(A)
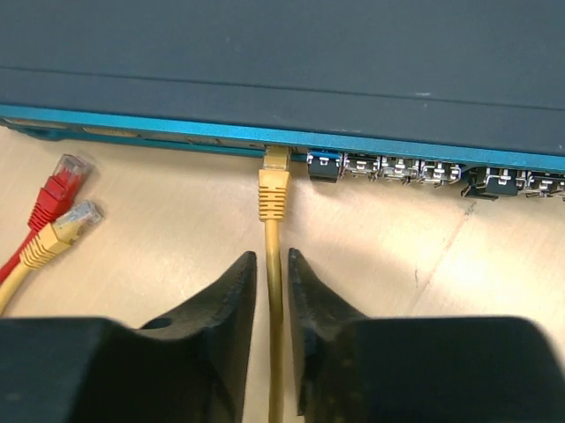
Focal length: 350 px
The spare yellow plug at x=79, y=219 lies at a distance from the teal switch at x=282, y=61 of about 13 cm.
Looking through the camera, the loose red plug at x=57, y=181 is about 17 cm away.
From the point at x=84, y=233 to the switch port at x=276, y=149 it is 11 cm.
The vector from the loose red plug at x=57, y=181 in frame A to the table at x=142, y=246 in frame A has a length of 5 cm.
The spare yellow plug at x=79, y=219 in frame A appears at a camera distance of 17 cm.
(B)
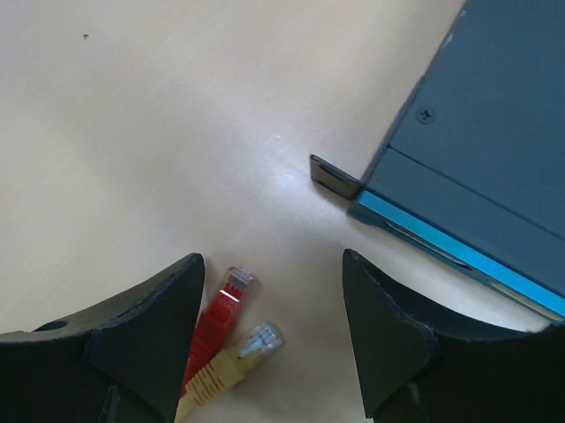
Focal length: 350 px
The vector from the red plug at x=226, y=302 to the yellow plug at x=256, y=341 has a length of 2 cm.
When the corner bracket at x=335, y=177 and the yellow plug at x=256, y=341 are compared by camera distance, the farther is the yellow plug.
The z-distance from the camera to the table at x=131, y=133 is 17 cm.
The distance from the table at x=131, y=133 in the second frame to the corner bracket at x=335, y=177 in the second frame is 10 cm.
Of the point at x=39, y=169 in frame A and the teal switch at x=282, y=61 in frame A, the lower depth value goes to the teal switch at x=282, y=61 in frame A.
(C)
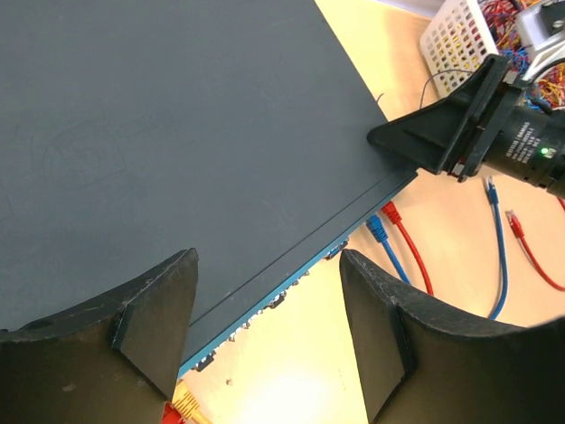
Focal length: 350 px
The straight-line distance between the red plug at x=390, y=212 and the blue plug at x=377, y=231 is 4 cm.
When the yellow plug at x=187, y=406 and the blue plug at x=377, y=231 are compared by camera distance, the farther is the blue plug.
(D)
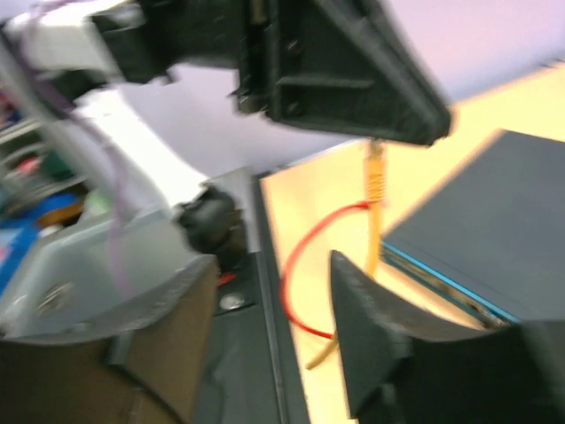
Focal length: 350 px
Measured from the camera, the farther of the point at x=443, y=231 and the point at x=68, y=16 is the point at x=443, y=231.
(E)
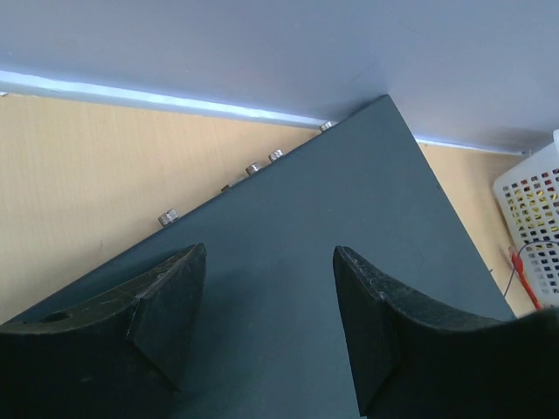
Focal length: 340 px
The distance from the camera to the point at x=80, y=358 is 6 cm.
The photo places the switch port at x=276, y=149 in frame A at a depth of 14 cm.
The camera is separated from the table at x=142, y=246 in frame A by 18 cm.
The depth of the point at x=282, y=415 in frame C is 27 cm.
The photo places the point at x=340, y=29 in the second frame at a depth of 16 cm.
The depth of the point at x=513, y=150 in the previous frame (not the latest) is 50 cm.
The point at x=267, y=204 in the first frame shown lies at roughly 14 cm from the camera.
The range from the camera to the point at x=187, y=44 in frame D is 24 cm.
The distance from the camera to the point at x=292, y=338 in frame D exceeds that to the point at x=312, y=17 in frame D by 28 cm.
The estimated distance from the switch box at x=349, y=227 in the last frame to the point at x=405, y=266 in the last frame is 6 cm.
